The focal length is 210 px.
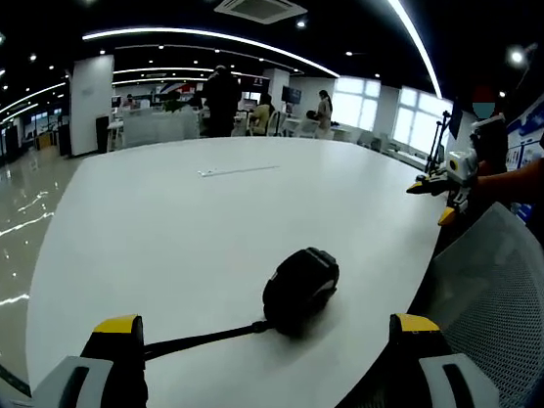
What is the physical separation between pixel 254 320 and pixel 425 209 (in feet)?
2.353

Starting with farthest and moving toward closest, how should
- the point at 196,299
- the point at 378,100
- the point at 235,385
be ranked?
the point at 378,100, the point at 196,299, the point at 235,385

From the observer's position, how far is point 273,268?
0.286m

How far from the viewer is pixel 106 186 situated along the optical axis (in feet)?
1.487

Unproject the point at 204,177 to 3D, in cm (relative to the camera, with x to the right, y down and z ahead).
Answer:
(-19.1, -7.6, 56.7)

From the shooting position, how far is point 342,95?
5.991 m

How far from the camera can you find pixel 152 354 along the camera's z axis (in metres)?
0.140

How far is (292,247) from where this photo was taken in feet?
1.110

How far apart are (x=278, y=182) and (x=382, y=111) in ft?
20.336

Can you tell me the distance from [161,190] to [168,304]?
341mm

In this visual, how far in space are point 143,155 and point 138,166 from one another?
0.168m

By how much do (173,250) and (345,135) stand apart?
538.3 cm

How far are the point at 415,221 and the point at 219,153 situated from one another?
2.520ft

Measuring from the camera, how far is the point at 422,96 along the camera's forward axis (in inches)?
159.92

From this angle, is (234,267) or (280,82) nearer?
(234,267)

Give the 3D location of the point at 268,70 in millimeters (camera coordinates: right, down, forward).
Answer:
(-147, -4858, 6444)

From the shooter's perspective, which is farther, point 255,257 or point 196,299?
point 255,257

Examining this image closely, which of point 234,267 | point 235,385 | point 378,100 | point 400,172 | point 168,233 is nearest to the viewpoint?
point 235,385

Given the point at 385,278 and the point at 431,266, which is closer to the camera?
the point at 385,278

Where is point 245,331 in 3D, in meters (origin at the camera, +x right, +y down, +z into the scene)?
(-0.030, 0.135, 0.191)

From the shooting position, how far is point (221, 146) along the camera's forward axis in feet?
3.160

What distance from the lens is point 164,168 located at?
0.605 meters

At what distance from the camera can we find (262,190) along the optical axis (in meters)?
0.532
